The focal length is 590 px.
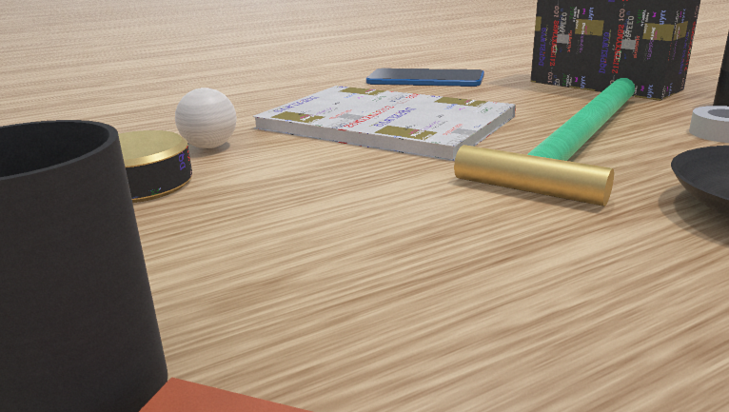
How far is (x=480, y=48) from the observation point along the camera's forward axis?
1028 millimetres

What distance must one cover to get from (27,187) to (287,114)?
0.442m

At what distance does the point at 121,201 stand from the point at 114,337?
0.167 ft

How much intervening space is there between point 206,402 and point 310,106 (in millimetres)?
466

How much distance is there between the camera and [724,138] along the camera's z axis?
526 mm

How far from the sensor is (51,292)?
0.642ft

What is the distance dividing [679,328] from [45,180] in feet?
0.913

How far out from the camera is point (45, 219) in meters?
0.187

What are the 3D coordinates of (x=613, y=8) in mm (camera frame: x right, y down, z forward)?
(280, -223, 669)

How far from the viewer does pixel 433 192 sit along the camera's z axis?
44.4 cm

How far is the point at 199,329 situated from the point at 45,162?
107 millimetres

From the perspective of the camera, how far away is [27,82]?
2.938 ft

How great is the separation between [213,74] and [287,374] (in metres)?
0.721

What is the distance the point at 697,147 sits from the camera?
51.9 centimetres

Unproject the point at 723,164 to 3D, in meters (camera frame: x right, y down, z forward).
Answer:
(0.263, -0.031, 0.437)

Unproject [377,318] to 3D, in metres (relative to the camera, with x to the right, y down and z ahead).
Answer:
(0.006, 0.057, 0.298)

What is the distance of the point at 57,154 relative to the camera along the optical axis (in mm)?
243

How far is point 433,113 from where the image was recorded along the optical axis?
597 millimetres
